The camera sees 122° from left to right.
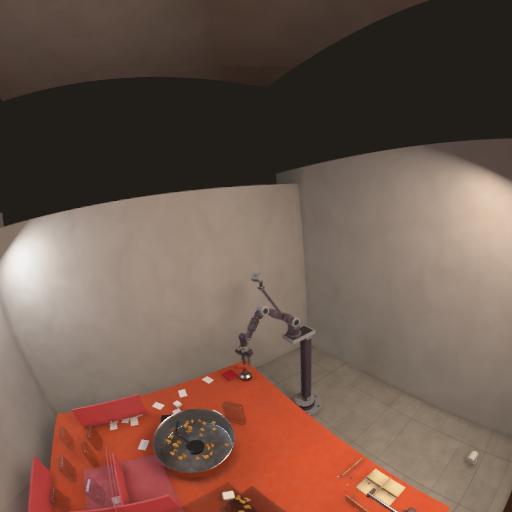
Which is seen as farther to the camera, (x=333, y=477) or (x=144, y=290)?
(x=144, y=290)

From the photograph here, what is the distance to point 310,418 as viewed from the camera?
4.295ft

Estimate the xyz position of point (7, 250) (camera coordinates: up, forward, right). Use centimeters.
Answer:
(5.1, 137.7, -229.7)

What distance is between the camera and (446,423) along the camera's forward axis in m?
1.406

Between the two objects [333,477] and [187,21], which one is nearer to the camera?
[333,477]

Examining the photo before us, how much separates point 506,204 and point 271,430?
2248 mm

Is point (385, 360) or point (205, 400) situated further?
point (385, 360)

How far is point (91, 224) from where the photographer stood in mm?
1828

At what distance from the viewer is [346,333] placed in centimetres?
271.4

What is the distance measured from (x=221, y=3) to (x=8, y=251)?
2880 millimetres

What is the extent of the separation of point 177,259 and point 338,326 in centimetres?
206.8

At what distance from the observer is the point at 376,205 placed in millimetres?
2070

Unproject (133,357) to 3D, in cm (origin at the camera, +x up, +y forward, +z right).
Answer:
(-106.5, 215.1, -128.5)

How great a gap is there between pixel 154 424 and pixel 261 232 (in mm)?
2212

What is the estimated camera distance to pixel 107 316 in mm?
1987

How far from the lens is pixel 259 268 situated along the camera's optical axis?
2.820 meters

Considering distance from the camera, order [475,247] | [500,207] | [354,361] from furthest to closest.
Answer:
[354,361] → [475,247] → [500,207]

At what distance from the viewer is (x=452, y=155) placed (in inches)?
51.57

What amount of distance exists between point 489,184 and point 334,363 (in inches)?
105.43

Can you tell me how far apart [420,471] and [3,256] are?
409.2cm

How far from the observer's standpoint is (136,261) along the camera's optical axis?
209.6 cm

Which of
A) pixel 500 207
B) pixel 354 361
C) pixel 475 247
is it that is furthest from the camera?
pixel 354 361

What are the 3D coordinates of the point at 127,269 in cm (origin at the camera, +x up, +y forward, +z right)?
(-12.8, 205.8, -121.5)
